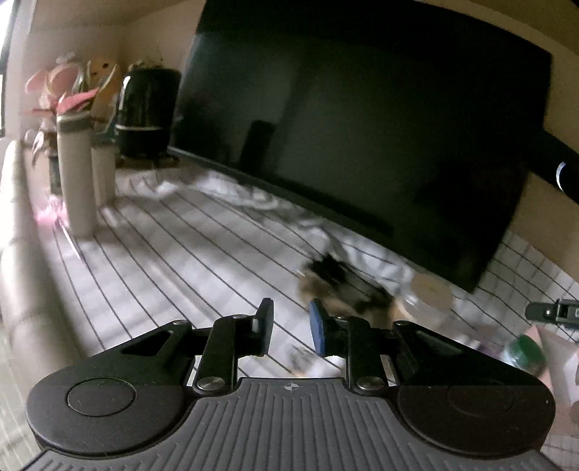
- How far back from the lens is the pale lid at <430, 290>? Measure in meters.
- Approximately 0.338 m.
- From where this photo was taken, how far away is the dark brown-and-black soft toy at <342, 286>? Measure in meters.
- Approximately 0.380 m.
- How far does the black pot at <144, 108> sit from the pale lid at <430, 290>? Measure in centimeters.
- Best guess: 80.8 cm.
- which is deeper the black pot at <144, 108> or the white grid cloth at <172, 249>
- I'd go with the black pot.
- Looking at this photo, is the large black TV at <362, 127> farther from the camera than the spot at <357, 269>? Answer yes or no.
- No
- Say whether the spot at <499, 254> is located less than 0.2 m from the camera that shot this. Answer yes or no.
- No
